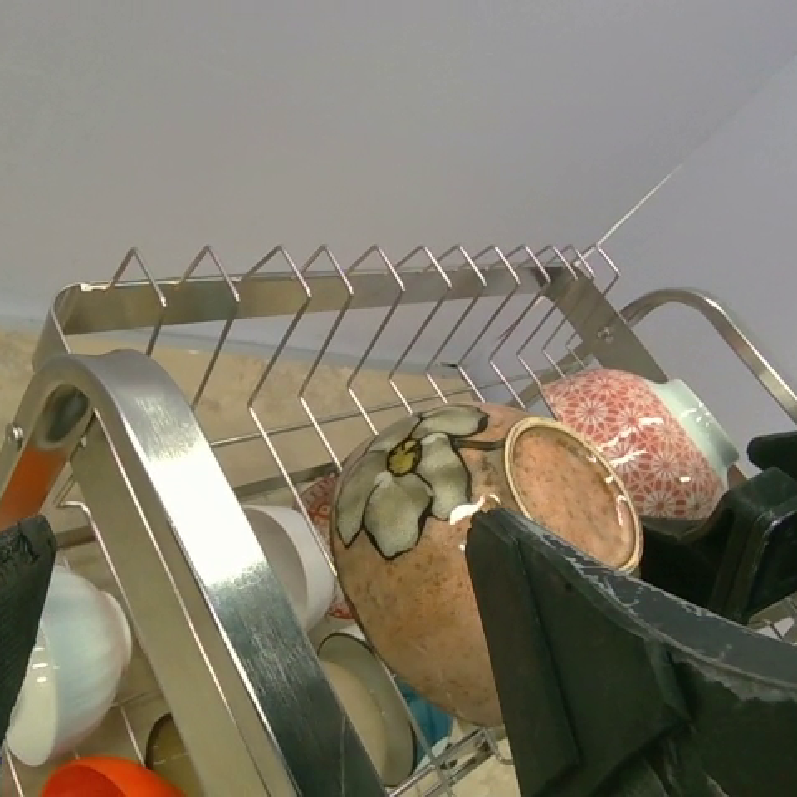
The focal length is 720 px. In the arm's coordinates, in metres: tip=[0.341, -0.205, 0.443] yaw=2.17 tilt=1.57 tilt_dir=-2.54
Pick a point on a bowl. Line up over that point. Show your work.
Bowl: at (464, 460)
Spot straight below the gripper: (244, 557)
Gap right in the image ~ 0.090 m
Gap up in the image ~ 0.074 m
Image right, in the arm's axes = (cos(yaw), sin(yaw)) = (cos(2.17), sin(2.17)) = (-0.564, 0.826)
Image up, in the arm's axes = (-sin(yaw), cos(yaw)) = (-0.826, -0.564)
Move = gap right * image right + gap up * image up = 0.090 * (-0.564, 0.826) + 0.074 * (-0.826, -0.564) = (-0.112, 0.033) m
New position = tip + move = (0.341, -0.205) + (-0.112, 0.033) = (0.229, -0.172) m
Distance to move = sqrt((-0.112)**2 + 0.033**2) = 0.117 m
Lined up already (within 0.02 m)? 0.117 >= 0.02, so no
